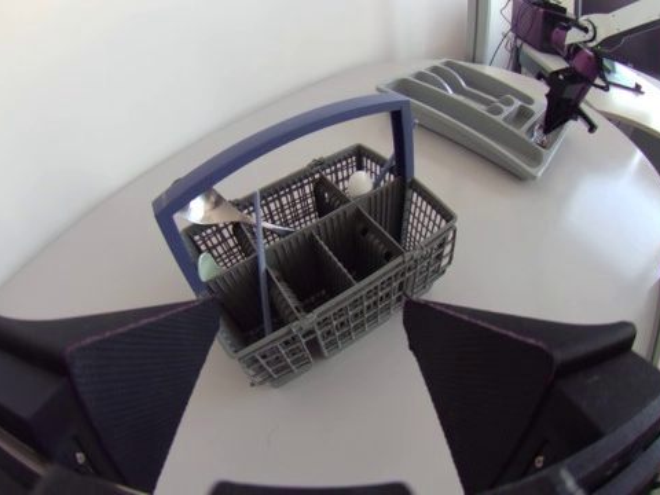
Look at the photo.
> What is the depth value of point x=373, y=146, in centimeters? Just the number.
52.7
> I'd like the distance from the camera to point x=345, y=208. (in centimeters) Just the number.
27.9
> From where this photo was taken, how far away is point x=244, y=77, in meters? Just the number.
0.611
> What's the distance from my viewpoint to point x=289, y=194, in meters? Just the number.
0.321
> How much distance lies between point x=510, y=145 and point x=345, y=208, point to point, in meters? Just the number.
0.405
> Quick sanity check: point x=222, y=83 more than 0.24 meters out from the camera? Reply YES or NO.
YES
